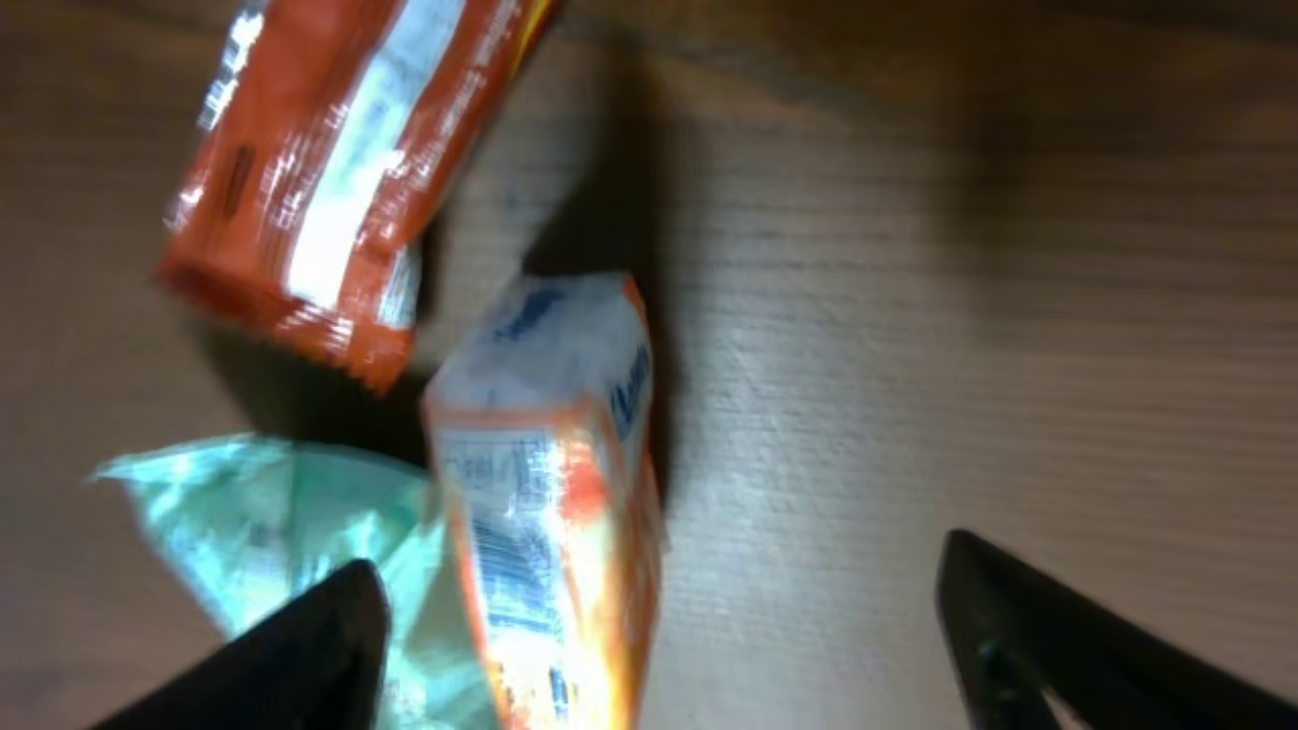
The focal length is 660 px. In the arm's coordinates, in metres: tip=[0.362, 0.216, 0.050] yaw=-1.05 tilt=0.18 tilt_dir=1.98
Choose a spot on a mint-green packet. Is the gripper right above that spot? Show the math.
Mint-green packet: pixel (264, 507)
Where the gripper would land: (653, 558)
Error right in the image ≈ -0.082 m
Error up in the image ≈ -0.011 m (as if seen from straight overhead; perspective puts the point's pixel above the landing spot)
Image right, in the arm's axes = (cos(yaw), sin(yaw)) = (cos(-1.05), sin(-1.05)) = (0.498, -0.867)
Image up, in the arm's axes = (-sin(yaw), cos(yaw)) = (0.867, 0.498)
Move = error right * image right + error up * image up = -0.082 * (0.498, -0.867) + (-0.011) * (0.867, 0.498) = (-0.050, 0.066) m
Goal = tip + move = (0.362, 0.216) + (-0.050, 0.066) = (0.312, 0.282) m
Distance to move = sqrt((-0.050)^2 + 0.066^2) = 0.083 m
Lined up (within 0.02 m)? 0.083 >= 0.02, so no
